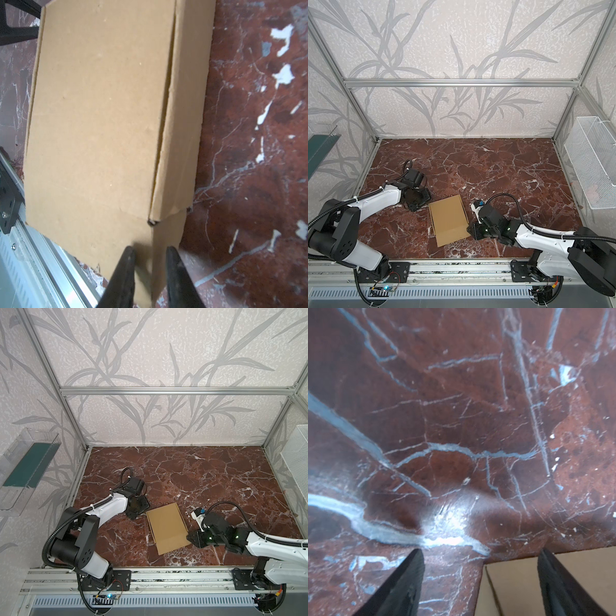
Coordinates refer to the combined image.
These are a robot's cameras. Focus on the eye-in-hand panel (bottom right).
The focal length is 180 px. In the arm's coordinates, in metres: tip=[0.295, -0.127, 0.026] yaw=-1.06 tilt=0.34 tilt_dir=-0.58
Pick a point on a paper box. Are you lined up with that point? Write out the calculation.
Paper box: at (513, 584)
Spot straight below the gripper: (469, 534)
Offset right in the image ~ 0.023 m
Offset up in the image ~ -0.028 m
Image right, in the arm's axes = (cos(yaw), sin(yaw)) = (cos(-1.06), sin(-1.06)) = (0.489, -0.872)
Image up, in the arm's axes = (-sin(yaw), cos(yaw)) = (0.872, 0.489)
Move = offset right * image right + offset up * image up = 0.023 * (0.489, -0.872) + (-0.028) * (0.872, 0.489) = (-0.013, -0.034) m
Target = tip + move = (0.295, -0.127) + (-0.013, -0.034) = (0.282, -0.161) m
Length of the move = sqrt((-0.013)**2 + (-0.034)**2) = 0.036 m
Lined up (within 0.02 m)? 0.036 >= 0.02, so no
